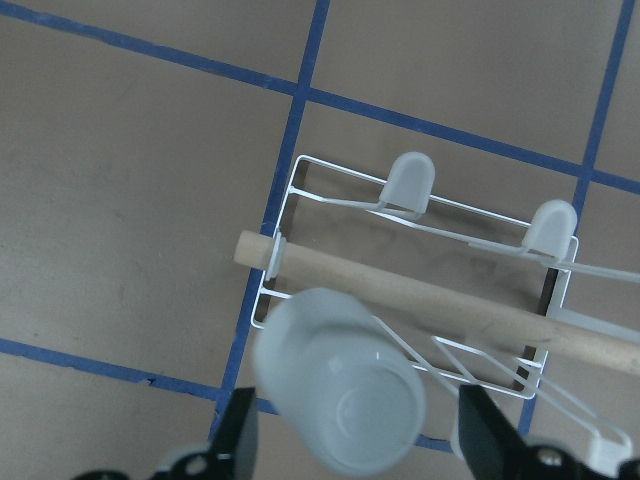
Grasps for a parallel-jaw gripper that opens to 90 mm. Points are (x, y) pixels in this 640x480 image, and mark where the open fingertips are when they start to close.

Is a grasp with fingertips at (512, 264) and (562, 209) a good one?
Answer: No

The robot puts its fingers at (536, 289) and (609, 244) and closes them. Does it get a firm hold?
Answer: Yes

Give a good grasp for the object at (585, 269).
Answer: [[568, 285], [576, 246]]

